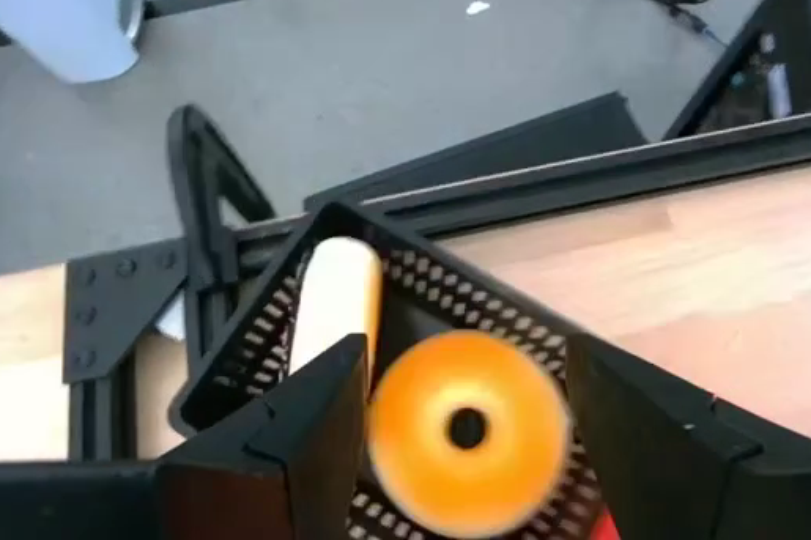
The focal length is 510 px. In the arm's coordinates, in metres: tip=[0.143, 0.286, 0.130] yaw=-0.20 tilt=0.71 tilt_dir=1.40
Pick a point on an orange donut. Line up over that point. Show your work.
Orange donut: pixel (460, 430)
Going straight down, the gripper lands at: (452, 400)
Gap right in the image ≈ 0.002 m
Gap up in the image ≈ -0.011 m
Image right, in the arm's axes = (cos(yaw), sin(yaw)) = (cos(-0.20), sin(-0.20)) = (0.980, -0.199)
Image up, in the arm's axes = (-sin(yaw), cos(yaw)) = (0.199, 0.980)
Move = gap right × image right + gap up × image up = 0.002 × (0.980, -0.199) + (-0.011) × (0.199, 0.980) = (0.000, -0.011) m
New position = tip + move = (0.143, 0.286) + (0.000, -0.011) = (0.143, 0.275) m
Length of the move = √(0.000² + (-0.011)²) = 0.011 m
Lined up before the move (within 0.02 m)? 0.011 < 0.02, so yes
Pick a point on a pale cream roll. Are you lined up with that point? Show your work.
Pale cream roll: pixel (336, 295)
Going straight down, the gripper lands at: (452, 400)
Gap right in the image ≈ -0.040 m
Gap up in the image ≈ 0.030 m
Image right, in the arm's axes = (cos(yaw), sin(yaw)) = (cos(-0.20), sin(-0.20)) = (0.980, -0.199)
Image up, in the arm's axes = (-sin(yaw), cos(yaw)) = (0.199, 0.980)
Move = gap right × image right + gap up × image up = -0.040 × (0.980, -0.199) + 0.030 × (0.199, 0.980) = (-0.033, 0.037) m
New position = tip + move = (0.143, 0.286) + (-0.033, 0.037) = (0.110, 0.323) m
Length of the move = √((-0.033)² + 0.037²) = 0.050 m
Lined up (within 0.02 m)? 0.050 ≥ 0.02, so no
